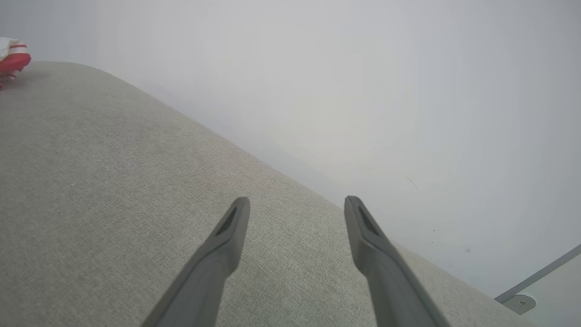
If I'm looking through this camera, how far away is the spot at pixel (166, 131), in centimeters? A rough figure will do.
approximately 34 centimeters

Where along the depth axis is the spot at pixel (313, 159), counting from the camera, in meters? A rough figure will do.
approximately 0.47 meters

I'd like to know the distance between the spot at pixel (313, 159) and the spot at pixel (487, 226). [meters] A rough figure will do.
approximately 0.32 meters

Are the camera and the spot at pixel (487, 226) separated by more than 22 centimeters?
yes

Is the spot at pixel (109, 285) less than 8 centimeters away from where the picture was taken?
no

